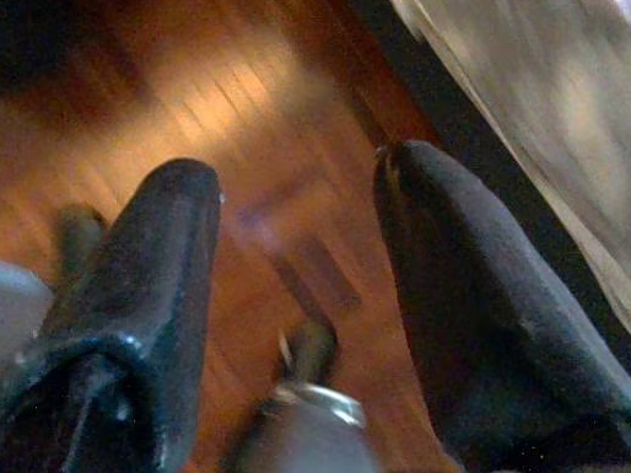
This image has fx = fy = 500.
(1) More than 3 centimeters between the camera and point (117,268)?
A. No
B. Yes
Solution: B
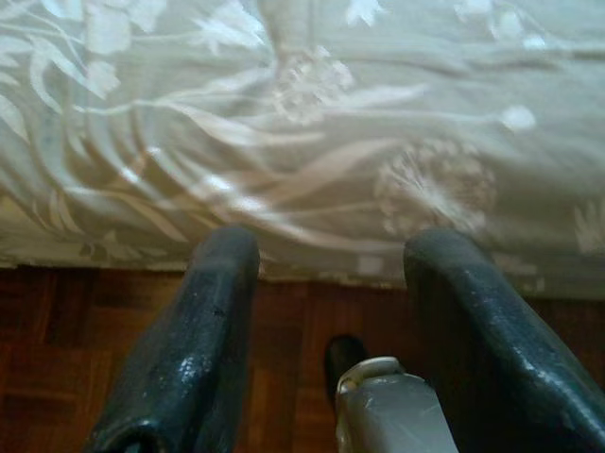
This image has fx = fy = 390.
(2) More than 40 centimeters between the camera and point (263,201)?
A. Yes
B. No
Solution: B
